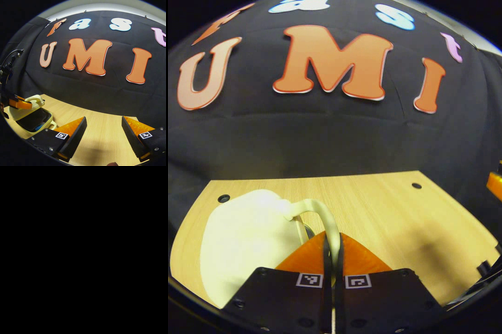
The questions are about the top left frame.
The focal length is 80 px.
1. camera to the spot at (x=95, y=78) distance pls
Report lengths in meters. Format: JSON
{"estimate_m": 0.529}
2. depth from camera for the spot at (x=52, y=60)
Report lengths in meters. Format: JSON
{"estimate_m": 0.638}
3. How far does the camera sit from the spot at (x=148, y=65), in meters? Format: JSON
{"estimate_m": 0.355}
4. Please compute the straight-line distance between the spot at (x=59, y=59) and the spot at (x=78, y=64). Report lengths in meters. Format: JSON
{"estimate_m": 0.211}
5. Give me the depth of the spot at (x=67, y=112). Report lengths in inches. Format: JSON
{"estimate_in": 22.6}
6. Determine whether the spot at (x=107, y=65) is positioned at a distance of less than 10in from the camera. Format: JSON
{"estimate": false}
